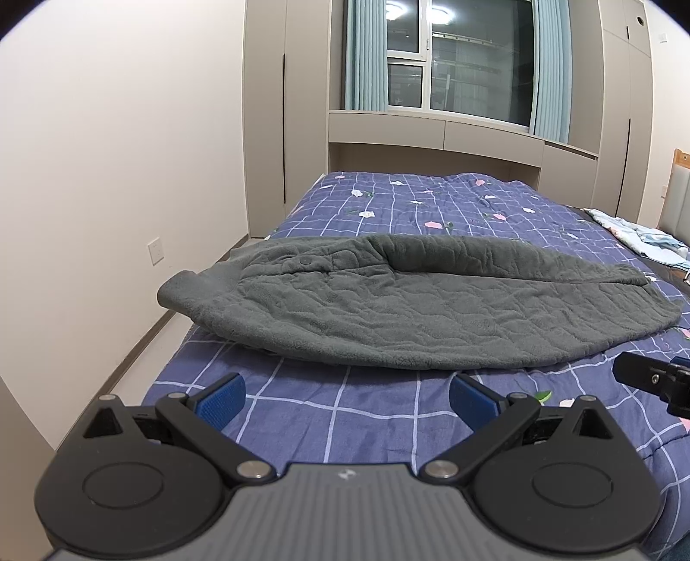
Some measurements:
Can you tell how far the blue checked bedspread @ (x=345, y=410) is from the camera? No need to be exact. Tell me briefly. Maybe 26 cm.
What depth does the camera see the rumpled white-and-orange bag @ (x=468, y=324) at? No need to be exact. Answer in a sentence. No rumpled white-and-orange bag in view, so I can't say.
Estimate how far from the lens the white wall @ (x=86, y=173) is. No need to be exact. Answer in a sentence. The white wall @ (x=86, y=173) sits about 71 cm away.
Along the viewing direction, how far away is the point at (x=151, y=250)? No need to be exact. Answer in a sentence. That's 113 cm.
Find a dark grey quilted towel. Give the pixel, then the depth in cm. (x=414, y=307), 39 cm
